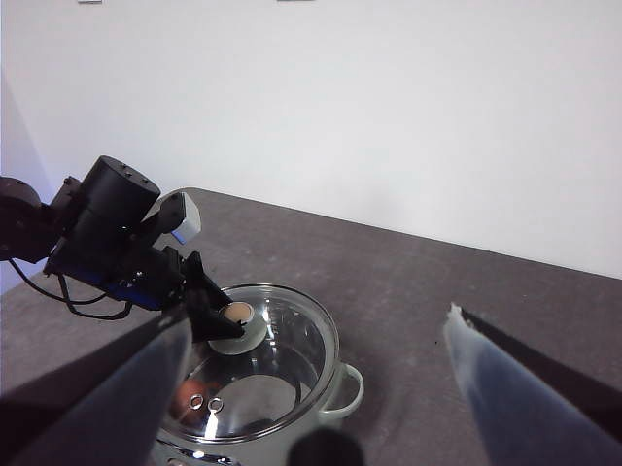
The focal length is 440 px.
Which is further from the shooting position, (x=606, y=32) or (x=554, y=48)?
(x=554, y=48)

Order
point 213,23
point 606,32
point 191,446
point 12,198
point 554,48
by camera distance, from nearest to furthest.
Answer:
1. point 12,198
2. point 191,446
3. point 606,32
4. point 554,48
5. point 213,23

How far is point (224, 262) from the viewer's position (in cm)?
90.0

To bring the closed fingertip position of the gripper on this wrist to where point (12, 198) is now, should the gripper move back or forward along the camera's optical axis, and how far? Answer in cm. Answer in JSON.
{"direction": "forward", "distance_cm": 23.2}

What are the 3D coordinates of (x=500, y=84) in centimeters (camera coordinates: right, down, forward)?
(29.6, -24.0, 71.9)

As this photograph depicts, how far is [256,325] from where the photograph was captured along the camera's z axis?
50.3 centimetres

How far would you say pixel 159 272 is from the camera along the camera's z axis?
1.456ft

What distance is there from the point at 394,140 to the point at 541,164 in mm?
264

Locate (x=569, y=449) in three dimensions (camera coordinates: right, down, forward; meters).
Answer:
(0.045, 0.040, 0.079)

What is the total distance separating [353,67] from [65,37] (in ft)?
2.540

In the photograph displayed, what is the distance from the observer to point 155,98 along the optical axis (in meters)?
1.075

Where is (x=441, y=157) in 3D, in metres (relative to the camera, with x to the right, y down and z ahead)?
(0.233, -0.140, 0.832)

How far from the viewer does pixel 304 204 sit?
1.047m

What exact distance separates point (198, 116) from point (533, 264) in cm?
80.0

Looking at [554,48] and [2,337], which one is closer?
[554,48]

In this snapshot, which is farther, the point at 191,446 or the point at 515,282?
the point at 515,282

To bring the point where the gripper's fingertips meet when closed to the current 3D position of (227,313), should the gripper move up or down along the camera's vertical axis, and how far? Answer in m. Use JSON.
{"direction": "down", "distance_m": 0.068}

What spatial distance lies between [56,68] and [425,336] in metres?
1.160

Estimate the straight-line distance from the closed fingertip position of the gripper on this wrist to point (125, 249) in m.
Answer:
0.343

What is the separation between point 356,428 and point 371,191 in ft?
1.662

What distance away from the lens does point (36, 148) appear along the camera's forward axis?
4.623 ft

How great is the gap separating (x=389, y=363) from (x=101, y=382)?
0.627 metres

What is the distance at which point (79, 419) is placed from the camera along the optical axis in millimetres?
78

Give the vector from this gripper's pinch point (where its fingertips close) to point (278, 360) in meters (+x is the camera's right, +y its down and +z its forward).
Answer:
(-0.056, 0.156, 0.482)

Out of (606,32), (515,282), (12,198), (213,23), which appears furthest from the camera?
(213,23)

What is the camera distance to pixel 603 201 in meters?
0.742

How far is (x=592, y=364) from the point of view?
645 mm
